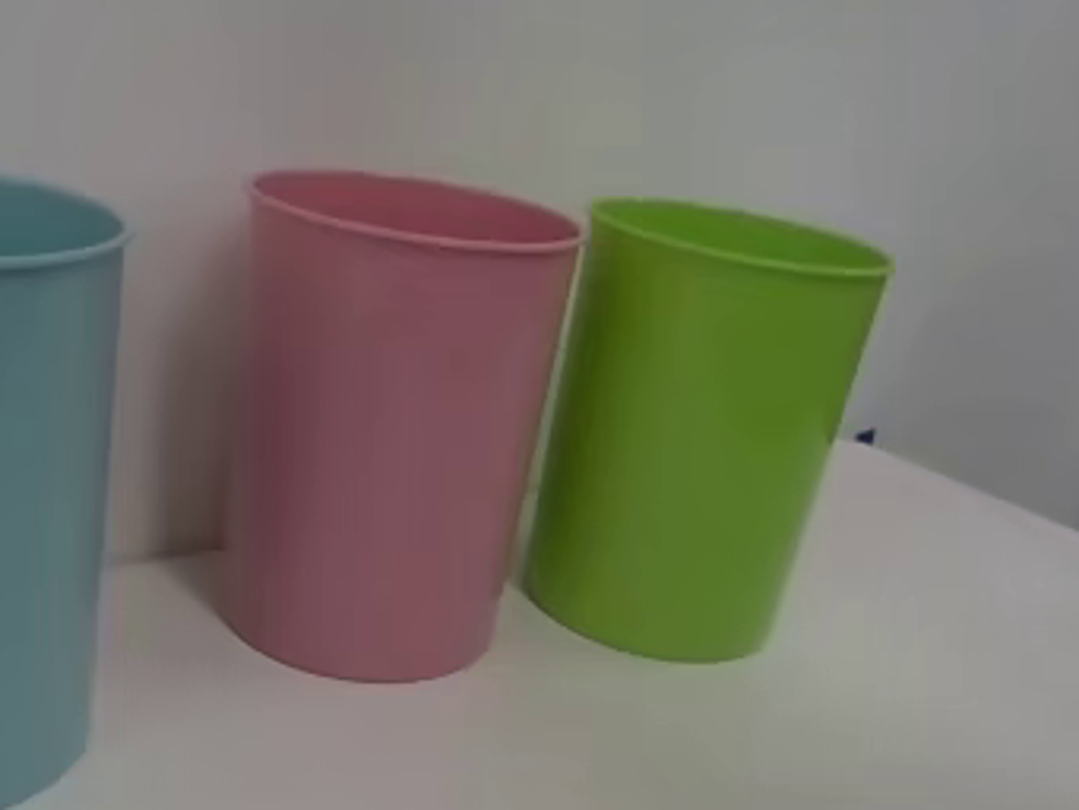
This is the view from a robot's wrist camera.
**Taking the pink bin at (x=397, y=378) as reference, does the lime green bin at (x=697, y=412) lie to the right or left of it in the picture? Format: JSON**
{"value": "right"}

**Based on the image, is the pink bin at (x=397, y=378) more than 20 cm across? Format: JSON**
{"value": false}

